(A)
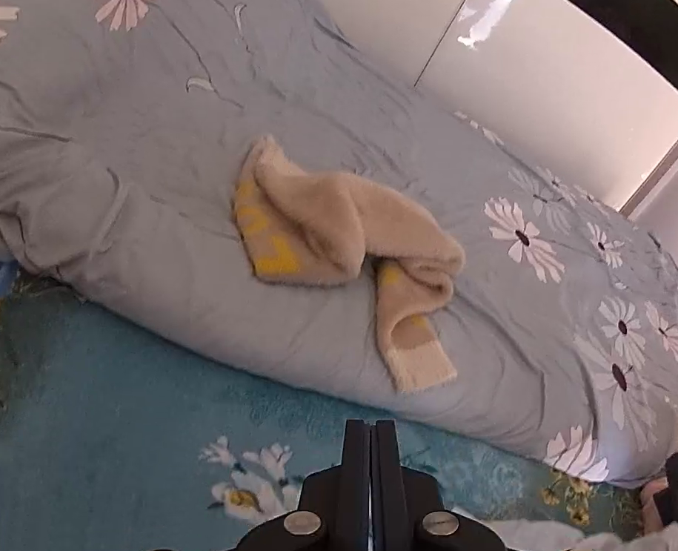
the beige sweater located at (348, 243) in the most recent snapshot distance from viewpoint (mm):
498
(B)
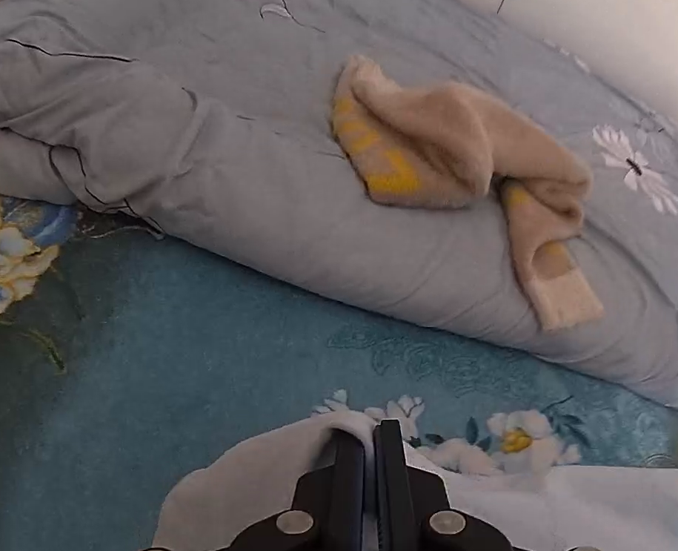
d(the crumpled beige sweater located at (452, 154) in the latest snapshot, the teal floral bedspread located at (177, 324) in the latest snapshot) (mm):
282
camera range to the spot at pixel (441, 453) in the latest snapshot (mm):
323
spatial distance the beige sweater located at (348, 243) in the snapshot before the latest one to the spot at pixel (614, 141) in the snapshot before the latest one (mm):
1537
